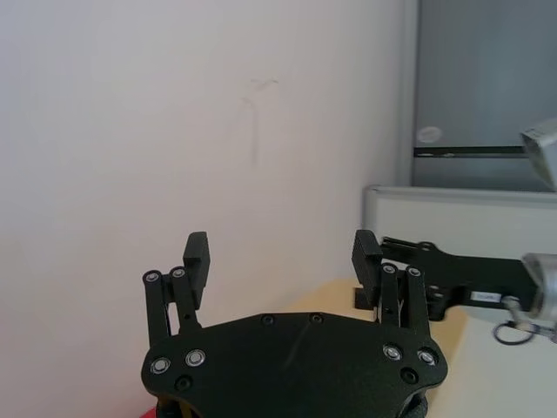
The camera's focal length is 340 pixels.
Query: How far back from the lens is the surface at column 100, row 244? Use a full sentence.
Result: From the look of it, the surface at column 100, row 244 is 357 millimetres from the camera.
Query: The surface at column 44, row 175 and the surface at column 482, row 246: which one is nearer to the camera? Use a full sentence.
Result: Of the surface at column 482, row 246 and the surface at column 44, row 175, the one nearer the lens is the surface at column 44, row 175.
Query: Now determine: the surface at column 345, row 247 or the surface at column 422, row 74, which is farther from the camera? Use a full sentence.
Result: Depth comparison of the surface at column 345, row 247 and the surface at column 422, row 74: the farther is the surface at column 422, row 74.
Query: Say the depth of the surface at column 60, row 259. Use a full sentence.
Result: The surface at column 60, row 259 is at a depth of 326 millimetres.
Query: How far back from the lens is the surface at column 88, row 193? Use a full sentence.
Result: Relative to the camera, the surface at column 88, row 193 sits at a depth of 340 millimetres.
Query: How far is the surface at column 44, row 175 located from the surface at column 345, row 247? Use a full sentence.
Result: Measured in 3D, the distance from the surface at column 44, row 175 to the surface at column 345, row 247 is 682 millimetres.
